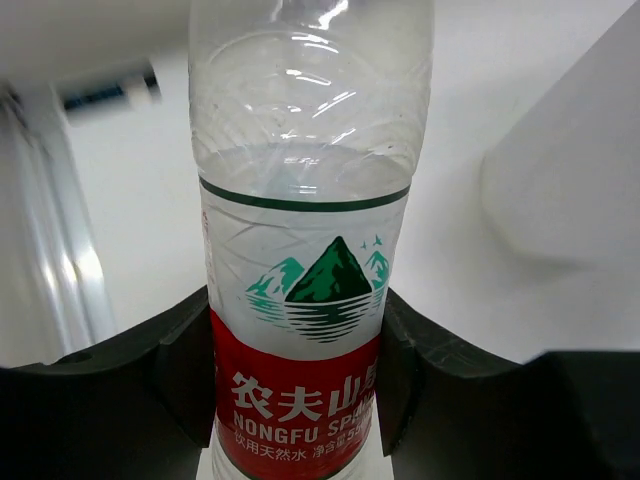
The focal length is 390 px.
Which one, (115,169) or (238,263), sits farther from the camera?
(115,169)

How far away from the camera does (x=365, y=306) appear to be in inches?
3.84

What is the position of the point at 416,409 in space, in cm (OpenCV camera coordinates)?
(1.9, 3.1, 7.3)

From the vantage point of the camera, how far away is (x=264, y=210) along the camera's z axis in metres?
0.085

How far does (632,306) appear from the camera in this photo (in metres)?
0.432

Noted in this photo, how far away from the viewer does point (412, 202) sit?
1.404 ft

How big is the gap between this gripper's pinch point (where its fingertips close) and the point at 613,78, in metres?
0.281

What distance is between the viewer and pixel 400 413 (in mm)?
86

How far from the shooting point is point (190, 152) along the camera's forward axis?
0.422 meters

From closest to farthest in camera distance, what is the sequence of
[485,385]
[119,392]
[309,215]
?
[485,385], [119,392], [309,215]

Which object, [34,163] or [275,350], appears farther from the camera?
[34,163]

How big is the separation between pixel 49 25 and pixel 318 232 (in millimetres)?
464

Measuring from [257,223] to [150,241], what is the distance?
36.4cm

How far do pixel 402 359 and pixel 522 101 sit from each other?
46.0 cm

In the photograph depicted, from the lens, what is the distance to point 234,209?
0.087 m

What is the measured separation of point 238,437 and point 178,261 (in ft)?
1.066

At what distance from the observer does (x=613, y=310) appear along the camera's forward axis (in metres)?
0.431

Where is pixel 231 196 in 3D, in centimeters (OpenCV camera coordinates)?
(-1.8, -1.0, 8.7)

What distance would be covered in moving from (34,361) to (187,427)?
39.8 cm

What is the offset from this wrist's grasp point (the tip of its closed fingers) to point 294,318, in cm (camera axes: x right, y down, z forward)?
(0.1, 0.1, -5.7)

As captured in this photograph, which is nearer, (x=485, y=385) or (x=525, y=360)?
(x=485, y=385)

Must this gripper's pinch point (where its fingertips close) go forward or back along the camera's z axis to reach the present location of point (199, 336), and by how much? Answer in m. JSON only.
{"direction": "back", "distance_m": 0.044}

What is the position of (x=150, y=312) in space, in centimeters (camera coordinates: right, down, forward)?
(-16.9, 7.2, 40.9)

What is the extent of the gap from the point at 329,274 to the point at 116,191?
396mm

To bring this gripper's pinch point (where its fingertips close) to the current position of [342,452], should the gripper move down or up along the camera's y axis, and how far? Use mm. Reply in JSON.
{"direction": "down", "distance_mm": 45}

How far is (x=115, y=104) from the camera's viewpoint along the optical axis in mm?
424

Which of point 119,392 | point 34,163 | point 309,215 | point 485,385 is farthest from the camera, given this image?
point 34,163
